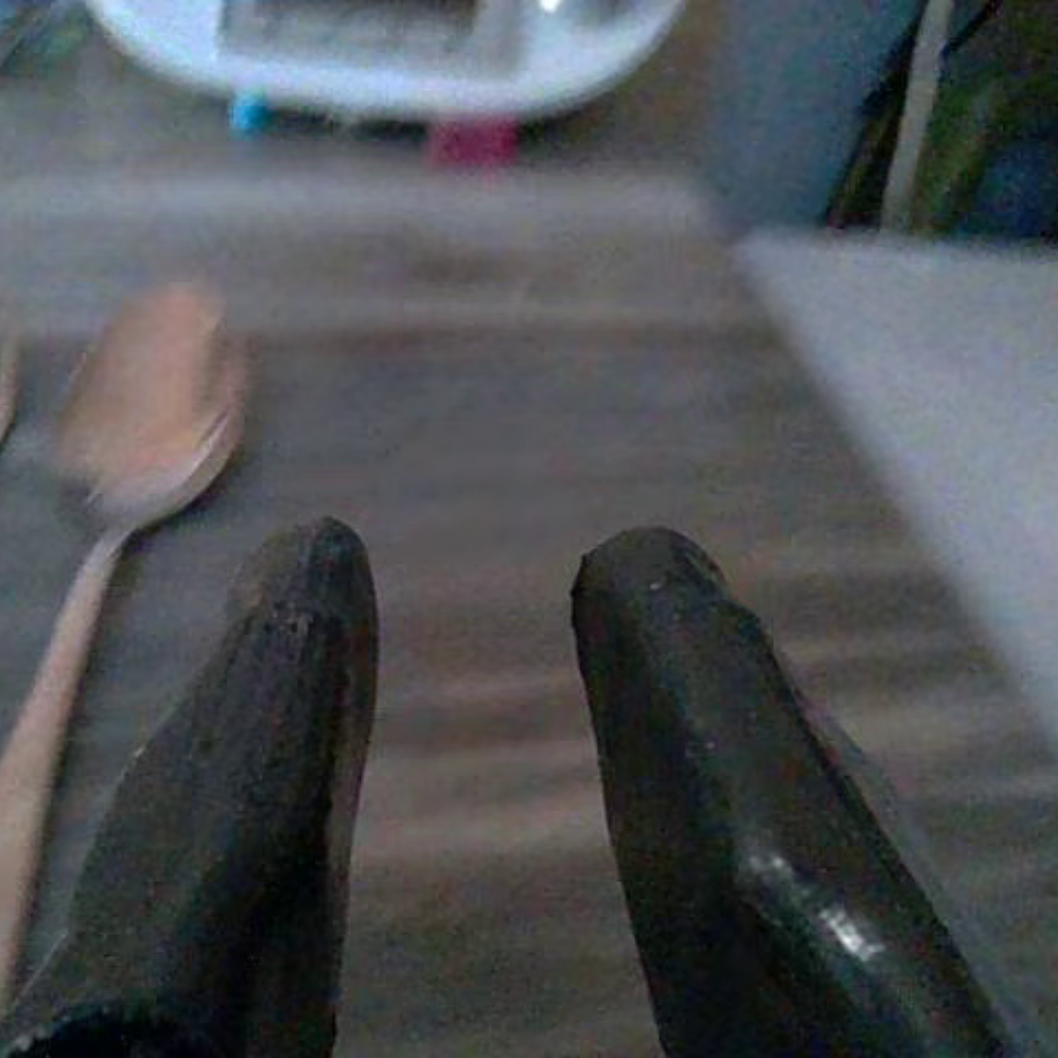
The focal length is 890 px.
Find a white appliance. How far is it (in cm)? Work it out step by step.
Position in the image: (415, 60)
Endpoints: (137, 60), (642, 60)
Size in the image = 642 − 137 = 505 px
Real size ≈ 20.2 cm
Depth = focal length × real size / size in the image = 890 × 20.2 / 505 = 35.6 cm
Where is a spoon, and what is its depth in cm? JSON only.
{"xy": [150, 419], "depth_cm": 19.4}
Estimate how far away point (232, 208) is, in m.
0.309
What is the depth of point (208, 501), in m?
0.187
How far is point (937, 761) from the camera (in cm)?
15.3
